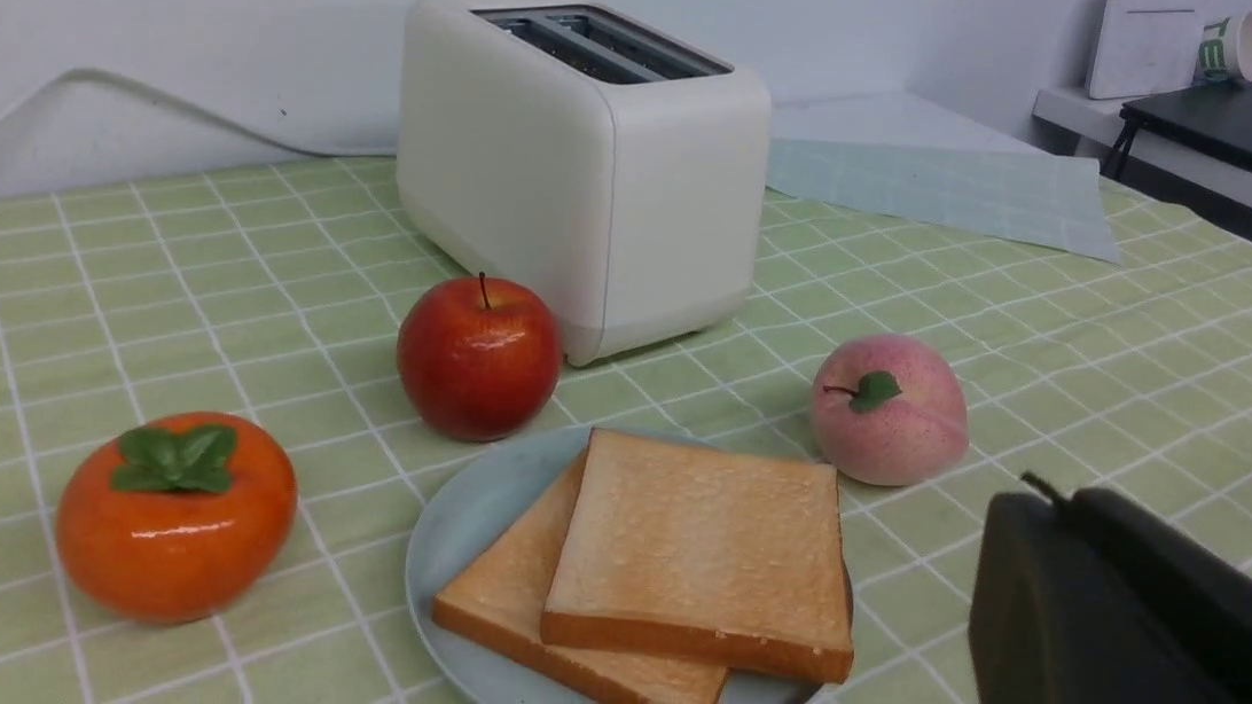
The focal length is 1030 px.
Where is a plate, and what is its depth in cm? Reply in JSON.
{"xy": [488, 493], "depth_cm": 46.8}
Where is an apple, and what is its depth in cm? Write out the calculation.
Position in the image: (478, 350)
Edge pixels: (463, 277), (495, 439)
Size in pixels = √((495 − 463)² + (439 − 277)²) = 165 px
Physical size ≈ 7.9 cm
Depth = focal length × physical size ÷ size in pixels = 1030 × 7.9 ÷ 165 = 49.3 cm
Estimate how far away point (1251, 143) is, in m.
1.142
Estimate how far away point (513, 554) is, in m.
0.424
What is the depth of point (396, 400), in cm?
52.1
